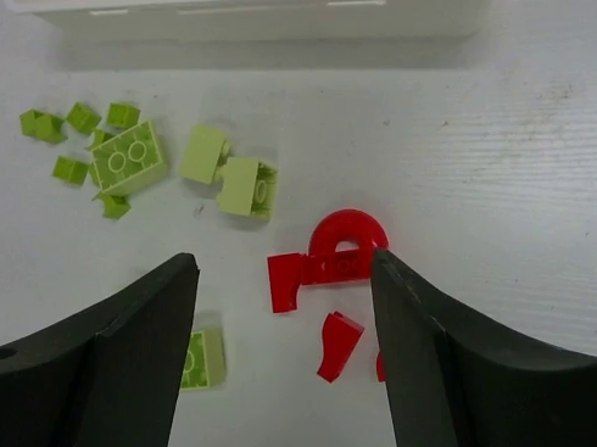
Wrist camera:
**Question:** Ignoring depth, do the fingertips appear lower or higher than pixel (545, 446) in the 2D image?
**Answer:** In the 2D image, the fingertips appear higher than pixel (545, 446).

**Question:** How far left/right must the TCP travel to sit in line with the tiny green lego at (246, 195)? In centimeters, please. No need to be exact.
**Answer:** 2 cm to the left, approximately.

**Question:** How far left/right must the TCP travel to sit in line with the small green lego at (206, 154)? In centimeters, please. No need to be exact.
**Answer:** 5 cm to the left, approximately.

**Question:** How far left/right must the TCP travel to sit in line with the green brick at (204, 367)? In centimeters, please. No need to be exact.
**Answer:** 5 cm to the left, approximately.

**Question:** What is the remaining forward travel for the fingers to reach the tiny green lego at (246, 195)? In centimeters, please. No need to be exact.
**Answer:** I'd say 9 cm.

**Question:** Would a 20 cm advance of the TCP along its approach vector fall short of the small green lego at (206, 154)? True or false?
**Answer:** False

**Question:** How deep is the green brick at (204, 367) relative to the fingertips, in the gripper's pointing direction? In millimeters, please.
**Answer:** About 19 mm along the axis.

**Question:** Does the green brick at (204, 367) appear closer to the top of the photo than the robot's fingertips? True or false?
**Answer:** False.

